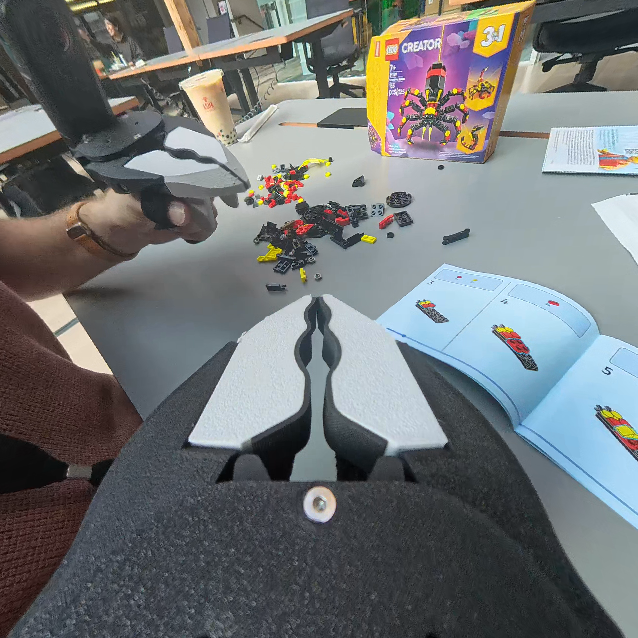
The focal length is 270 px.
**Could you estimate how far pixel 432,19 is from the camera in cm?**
32.4

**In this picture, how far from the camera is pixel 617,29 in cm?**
127.1

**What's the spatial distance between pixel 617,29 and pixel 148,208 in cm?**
227.5

